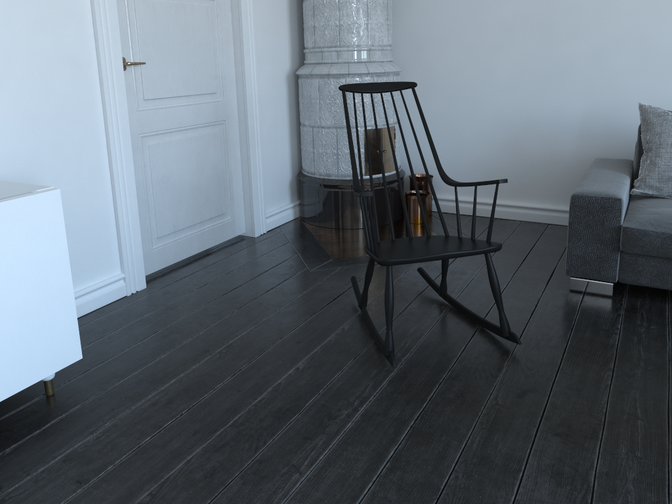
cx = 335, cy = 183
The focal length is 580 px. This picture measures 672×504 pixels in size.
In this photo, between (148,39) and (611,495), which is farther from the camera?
(148,39)

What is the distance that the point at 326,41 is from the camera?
146 inches

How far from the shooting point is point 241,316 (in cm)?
260

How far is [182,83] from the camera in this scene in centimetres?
318

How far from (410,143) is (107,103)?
2.25 metres

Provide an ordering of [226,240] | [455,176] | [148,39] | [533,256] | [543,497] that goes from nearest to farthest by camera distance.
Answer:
[543,497]
[148,39]
[533,256]
[226,240]
[455,176]

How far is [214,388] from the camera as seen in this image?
6.68ft

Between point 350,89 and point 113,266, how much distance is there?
1.43 m

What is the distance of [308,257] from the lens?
3342 millimetres

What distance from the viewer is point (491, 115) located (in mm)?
3920

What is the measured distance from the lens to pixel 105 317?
263 cm

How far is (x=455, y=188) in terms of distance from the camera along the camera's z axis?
2.52m

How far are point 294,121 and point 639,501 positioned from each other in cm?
310

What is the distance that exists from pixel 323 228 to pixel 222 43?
1.36m

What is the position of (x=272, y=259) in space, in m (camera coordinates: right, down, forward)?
(-0.37, 0.44, 3.33)

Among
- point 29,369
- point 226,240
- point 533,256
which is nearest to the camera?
point 29,369

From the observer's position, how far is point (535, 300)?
8.76 feet

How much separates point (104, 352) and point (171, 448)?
0.74 m

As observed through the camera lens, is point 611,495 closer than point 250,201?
Yes

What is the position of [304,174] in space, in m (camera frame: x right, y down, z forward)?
(-0.22, -0.06, 4.02)

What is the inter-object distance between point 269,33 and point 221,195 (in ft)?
3.61

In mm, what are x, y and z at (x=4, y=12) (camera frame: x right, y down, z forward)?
(-1293, -664, 2252)

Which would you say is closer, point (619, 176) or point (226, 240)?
point (619, 176)
